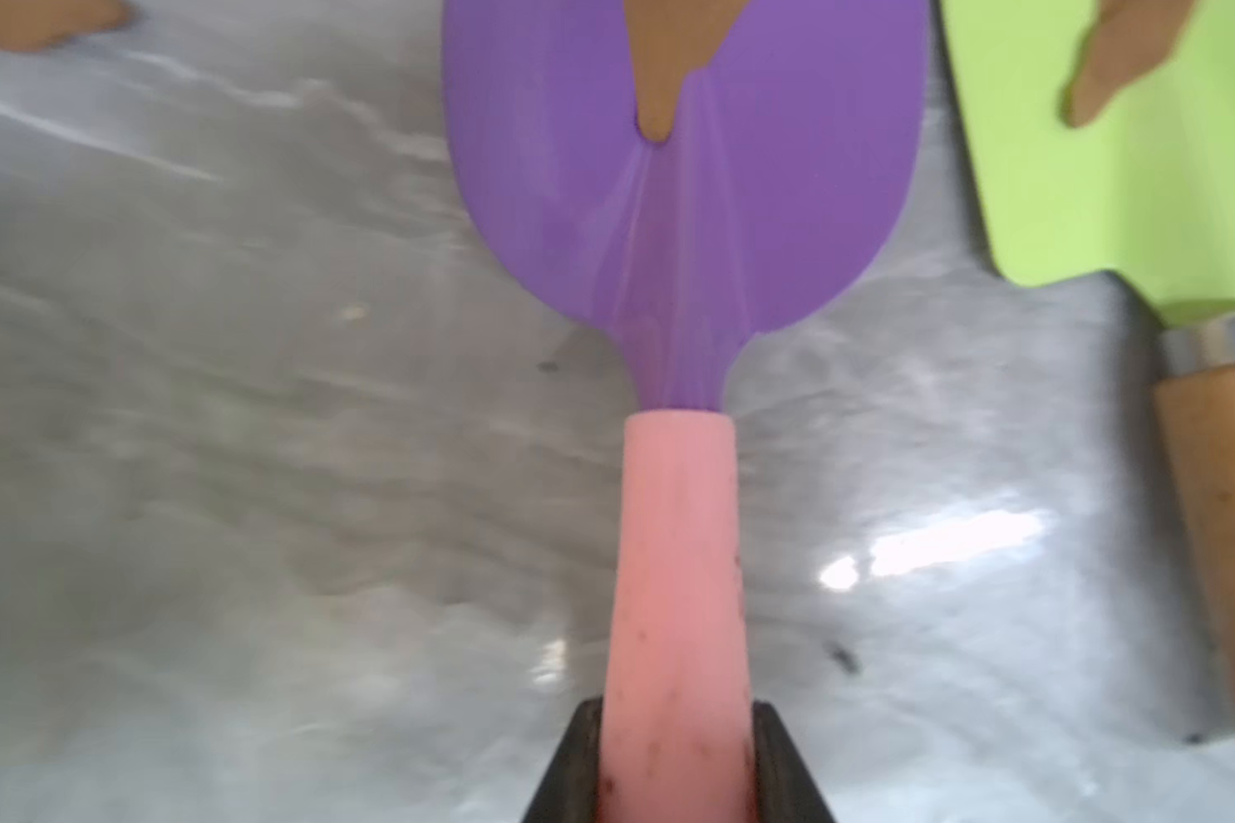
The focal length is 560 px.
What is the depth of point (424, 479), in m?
0.115
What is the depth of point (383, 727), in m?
0.121
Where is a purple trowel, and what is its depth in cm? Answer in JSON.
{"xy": [617, 250], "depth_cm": 10.2}
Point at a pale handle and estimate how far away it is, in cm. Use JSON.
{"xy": [678, 804], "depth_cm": 7.1}
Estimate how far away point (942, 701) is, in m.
0.115
